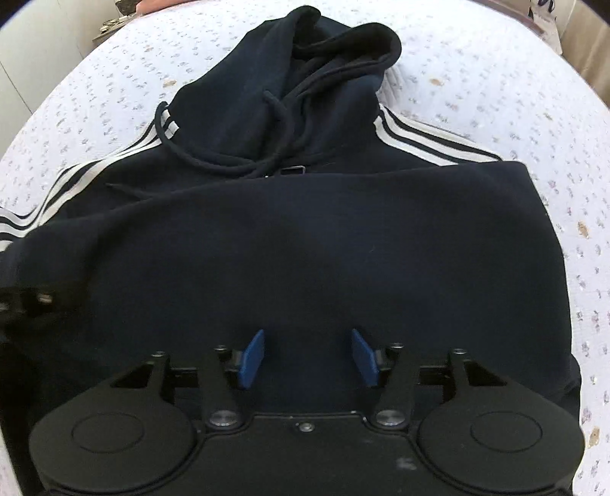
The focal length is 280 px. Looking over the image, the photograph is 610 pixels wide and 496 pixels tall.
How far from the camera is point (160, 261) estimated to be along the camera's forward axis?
15.2 centimetres

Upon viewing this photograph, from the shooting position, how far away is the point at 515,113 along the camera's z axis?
27.4 centimetres

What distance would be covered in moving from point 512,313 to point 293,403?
15.0 cm

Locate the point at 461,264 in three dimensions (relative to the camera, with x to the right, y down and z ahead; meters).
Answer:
(0.094, -0.002, 0.156)

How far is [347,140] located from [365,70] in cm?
9.3

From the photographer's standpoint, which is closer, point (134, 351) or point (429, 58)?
point (134, 351)

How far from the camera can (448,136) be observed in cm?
23.0

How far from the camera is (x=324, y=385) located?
12.6 centimetres

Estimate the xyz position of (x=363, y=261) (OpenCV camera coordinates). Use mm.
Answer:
(29, -3, 147)

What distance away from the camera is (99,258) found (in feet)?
0.503

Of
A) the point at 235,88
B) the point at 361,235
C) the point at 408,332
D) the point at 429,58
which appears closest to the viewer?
the point at 408,332

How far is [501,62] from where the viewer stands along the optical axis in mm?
357

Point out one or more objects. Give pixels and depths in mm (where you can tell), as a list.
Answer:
- dark navy hoodie (305, 237): 148 mm
- hood (324, 64): 259 mm
- white patterned bedspread (534, 114)

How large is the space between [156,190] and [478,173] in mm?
252

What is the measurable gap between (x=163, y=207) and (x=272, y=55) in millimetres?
215

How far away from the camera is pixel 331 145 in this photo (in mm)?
206

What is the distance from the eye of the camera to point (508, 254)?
16.5 centimetres
